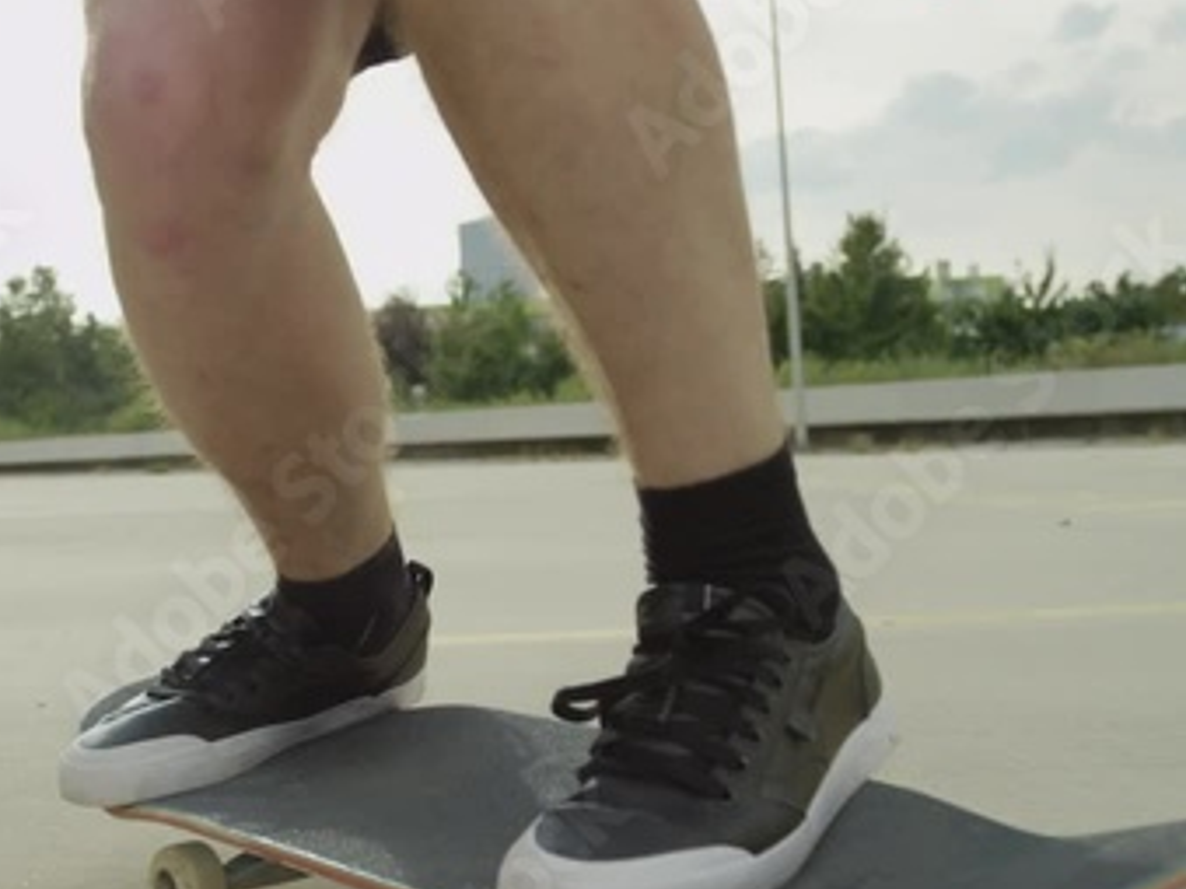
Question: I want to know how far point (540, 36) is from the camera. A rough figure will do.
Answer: 120 centimetres.

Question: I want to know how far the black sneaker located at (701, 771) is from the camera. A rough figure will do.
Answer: 116 centimetres.

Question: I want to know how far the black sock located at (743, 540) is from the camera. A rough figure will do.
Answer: 124 centimetres.

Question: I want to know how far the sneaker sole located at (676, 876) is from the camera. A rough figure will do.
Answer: 111 centimetres.

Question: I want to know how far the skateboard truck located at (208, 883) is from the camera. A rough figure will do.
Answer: 132 centimetres.

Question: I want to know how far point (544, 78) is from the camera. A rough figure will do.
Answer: 120 centimetres.

